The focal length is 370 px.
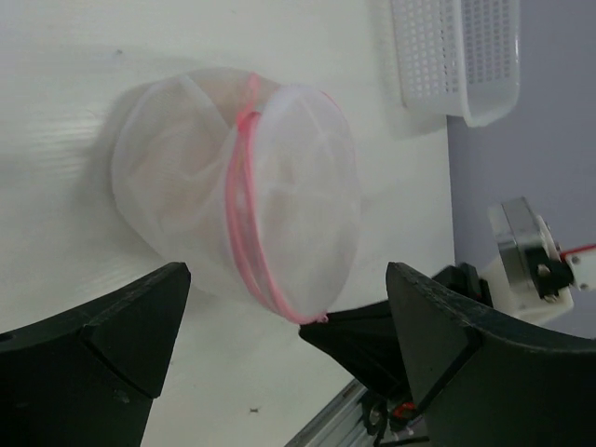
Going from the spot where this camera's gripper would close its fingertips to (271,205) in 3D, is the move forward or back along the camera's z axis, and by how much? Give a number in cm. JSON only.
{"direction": "forward", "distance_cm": 4.0}

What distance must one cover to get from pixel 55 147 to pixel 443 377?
256 mm

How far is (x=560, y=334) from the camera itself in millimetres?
75

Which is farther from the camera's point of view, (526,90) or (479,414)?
(526,90)

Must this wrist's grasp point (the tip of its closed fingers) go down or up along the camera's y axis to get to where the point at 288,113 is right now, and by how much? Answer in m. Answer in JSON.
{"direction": "up", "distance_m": 0.079}

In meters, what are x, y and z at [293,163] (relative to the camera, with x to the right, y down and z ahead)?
(-0.004, -0.036, 0.202)

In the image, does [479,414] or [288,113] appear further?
[288,113]

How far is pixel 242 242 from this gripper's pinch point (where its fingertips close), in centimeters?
4.1

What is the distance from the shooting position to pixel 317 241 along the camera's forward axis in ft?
0.739

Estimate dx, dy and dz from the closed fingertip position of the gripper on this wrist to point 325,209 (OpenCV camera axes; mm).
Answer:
(21, -28, 79)

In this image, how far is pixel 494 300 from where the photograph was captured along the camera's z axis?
22.5 cm

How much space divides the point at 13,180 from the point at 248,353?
242 millimetres

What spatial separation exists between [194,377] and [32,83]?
0.822ft

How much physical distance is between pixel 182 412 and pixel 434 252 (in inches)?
19.96

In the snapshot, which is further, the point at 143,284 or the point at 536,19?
the point at 536,19

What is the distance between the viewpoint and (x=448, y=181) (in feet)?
2.256

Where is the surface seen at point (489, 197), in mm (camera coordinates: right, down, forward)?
(367, -60, 705)

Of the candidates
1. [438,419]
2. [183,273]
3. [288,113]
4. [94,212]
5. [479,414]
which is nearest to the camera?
[479,414]

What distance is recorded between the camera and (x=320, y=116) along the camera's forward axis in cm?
21.9

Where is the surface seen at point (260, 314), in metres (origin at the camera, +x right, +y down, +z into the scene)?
(-0.041, 0.086, 0.368)

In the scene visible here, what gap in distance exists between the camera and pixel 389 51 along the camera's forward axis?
0.510 metres

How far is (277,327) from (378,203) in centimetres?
23.3

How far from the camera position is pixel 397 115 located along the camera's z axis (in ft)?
1.762

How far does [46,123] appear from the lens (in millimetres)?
227

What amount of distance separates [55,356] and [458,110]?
1.688 feet

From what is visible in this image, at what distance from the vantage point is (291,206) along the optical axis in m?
0.203

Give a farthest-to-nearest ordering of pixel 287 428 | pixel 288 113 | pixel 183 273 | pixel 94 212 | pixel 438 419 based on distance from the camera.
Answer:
1. pixel 287 428
2. pixel 94 212
3. pixel 288 113
4. pixel 183 273
5. pixel 438 419
